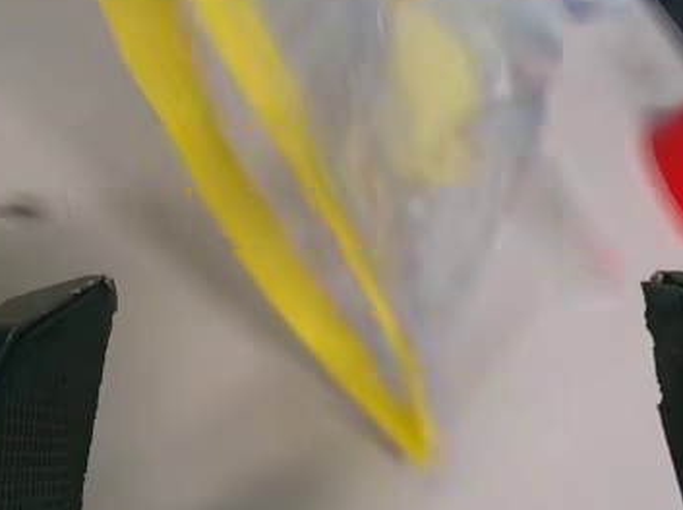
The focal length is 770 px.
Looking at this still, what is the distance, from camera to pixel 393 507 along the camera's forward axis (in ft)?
0.579

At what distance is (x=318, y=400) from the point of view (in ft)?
0.579

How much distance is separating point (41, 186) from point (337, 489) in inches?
3.55

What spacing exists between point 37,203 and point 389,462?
0.099 meters

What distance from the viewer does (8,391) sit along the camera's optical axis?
68mm

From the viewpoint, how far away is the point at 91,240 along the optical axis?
153 millimetres

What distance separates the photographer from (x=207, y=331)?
0.534ft

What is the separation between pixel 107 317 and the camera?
100mm

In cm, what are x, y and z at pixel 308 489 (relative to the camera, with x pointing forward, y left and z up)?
(16.3, 0.7, -4.9)

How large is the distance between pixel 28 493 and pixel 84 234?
8.8 cm

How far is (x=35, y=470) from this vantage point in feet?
0.242

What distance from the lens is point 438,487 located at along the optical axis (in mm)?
188

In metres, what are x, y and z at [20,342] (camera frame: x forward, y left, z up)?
(0.072, 0.031, -0.008)

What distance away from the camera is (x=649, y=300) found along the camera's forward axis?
0.103 metres

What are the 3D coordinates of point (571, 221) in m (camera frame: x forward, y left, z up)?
(0.315, -0.094, 0.014)
